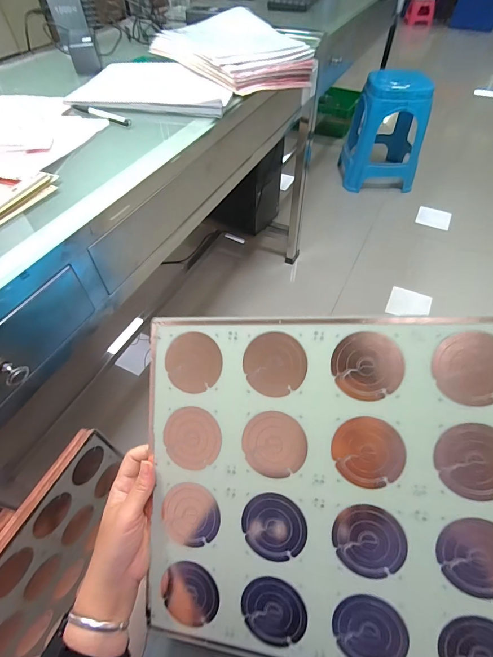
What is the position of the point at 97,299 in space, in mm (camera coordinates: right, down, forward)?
(-206, -40, 464)

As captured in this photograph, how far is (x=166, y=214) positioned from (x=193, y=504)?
1.370ft

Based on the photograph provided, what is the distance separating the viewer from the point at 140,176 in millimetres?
461

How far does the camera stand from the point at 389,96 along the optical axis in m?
1.407

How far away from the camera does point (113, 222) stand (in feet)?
1.455

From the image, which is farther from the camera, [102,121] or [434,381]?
[102,121]

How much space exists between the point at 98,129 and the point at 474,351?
60.1cm

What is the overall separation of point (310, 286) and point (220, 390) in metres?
1.218

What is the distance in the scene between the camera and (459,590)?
0.284 meters

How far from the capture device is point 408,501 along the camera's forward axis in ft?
0.981

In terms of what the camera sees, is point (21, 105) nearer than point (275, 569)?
No

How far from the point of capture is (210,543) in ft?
1.125

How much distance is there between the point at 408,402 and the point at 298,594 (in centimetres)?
21.1

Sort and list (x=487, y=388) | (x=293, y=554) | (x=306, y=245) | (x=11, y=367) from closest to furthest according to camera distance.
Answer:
(x=487, y=388) < (x=293, y=554) < (x=11, y=367) < (x=306, y=245)

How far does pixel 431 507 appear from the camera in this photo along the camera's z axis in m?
0.294

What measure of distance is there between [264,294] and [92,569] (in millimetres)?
1163

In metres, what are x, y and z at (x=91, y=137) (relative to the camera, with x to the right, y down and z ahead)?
(-0.240, -0.296, 0.516)

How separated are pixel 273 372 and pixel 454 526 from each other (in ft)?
0.671

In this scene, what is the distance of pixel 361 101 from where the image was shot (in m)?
1.601

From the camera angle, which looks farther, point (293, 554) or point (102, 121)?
point (102, 121)

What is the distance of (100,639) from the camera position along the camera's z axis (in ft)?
1.016

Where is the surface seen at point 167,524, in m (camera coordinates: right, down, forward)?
(-0.084, 0.209, 0.355)

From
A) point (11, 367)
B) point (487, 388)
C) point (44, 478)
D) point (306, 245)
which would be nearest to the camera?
point (487, 388)
